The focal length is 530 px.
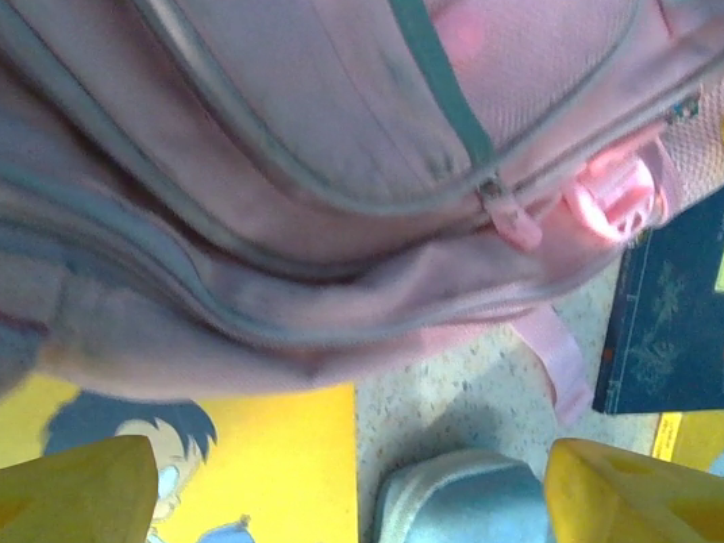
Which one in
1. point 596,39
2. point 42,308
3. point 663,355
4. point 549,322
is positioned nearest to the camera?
point 42,308

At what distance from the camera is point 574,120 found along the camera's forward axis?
0.17 m

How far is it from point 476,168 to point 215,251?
0.08m

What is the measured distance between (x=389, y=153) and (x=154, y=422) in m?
0.10

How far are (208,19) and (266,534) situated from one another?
0.528ft

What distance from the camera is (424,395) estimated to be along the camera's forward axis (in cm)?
23.2

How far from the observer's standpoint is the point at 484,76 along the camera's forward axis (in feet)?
0.50

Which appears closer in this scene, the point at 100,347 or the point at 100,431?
the point at 100,347

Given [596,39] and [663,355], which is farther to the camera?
[663,355]

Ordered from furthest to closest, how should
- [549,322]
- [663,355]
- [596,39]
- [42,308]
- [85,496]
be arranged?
1. [663,355]
2. [549,322]
3. [596,39]
4. [42,308]
5. [85,496]

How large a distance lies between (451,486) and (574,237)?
0.355 feet

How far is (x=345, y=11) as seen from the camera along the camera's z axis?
0.12 m

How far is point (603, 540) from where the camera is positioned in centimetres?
7.5

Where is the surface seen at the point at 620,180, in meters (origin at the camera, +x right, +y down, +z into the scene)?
(0.098, -0.034, 0.202)

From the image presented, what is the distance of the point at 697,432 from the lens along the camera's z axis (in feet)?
1.16

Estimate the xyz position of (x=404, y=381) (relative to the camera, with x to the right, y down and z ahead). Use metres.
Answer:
(0.018, 0.047, 0.225)

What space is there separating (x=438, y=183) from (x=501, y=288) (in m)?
0.04

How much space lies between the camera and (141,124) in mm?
119

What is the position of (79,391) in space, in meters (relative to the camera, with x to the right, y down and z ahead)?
(-0.079, 0.033, 0.143)

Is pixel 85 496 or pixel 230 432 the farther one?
pixel 230 432

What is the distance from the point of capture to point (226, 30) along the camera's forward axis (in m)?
0.12

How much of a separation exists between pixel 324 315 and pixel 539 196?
0.09 meters

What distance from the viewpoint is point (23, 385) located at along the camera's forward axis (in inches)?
5.33
